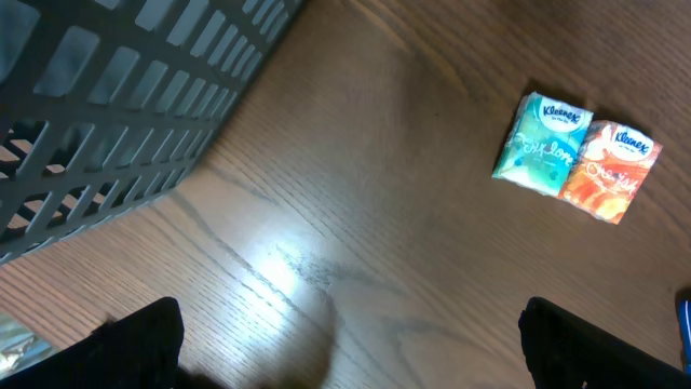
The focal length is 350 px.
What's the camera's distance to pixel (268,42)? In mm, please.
Around 291 mm.
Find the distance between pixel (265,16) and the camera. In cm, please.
Looks like 25.0 cm.
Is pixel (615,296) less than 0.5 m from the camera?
yes
